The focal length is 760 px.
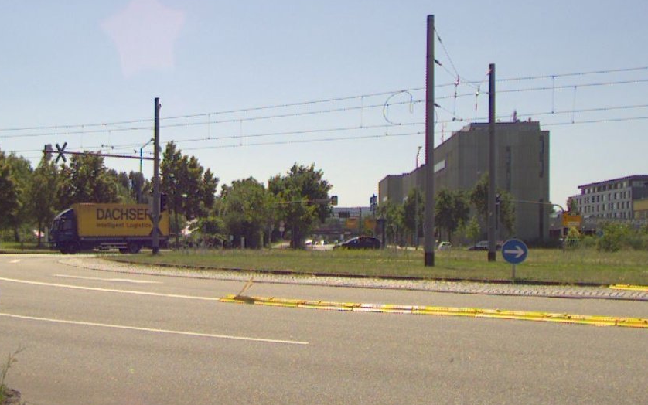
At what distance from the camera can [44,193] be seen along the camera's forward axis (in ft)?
244

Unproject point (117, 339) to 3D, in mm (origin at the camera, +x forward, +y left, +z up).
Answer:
(9234, 2570, -1654)

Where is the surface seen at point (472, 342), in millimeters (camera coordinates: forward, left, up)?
(9665, -1712, -1617)

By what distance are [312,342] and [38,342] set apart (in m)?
3.30

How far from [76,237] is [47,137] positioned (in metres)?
11.9

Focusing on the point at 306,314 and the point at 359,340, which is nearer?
the point at 359,340

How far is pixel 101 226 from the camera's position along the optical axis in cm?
5516

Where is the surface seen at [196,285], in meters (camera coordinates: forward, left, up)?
(16.18, 2.74, -1.72)

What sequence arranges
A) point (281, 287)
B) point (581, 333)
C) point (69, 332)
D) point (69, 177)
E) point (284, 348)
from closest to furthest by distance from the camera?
1. point (284, 348)
2. point (69, 332)
3. point (581, 333)
4. point (281, 287)
5. point (69, 177)

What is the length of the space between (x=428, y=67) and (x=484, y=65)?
28.6ft

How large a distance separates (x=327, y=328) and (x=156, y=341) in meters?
2.60

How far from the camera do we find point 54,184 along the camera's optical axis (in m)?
65.4

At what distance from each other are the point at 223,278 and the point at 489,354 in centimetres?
1014

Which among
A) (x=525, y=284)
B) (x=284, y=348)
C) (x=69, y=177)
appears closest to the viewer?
(x=284, y=348)

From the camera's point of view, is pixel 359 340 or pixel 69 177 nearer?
pixel 359 340

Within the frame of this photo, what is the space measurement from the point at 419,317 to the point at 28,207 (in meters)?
68.1

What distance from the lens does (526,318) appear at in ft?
39.4

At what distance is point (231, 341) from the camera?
893 centimetres

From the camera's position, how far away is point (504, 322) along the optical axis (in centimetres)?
1145

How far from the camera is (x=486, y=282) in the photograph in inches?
701

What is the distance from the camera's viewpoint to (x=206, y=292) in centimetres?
1487

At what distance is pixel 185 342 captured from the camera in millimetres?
8914

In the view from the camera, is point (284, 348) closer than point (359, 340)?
Yes
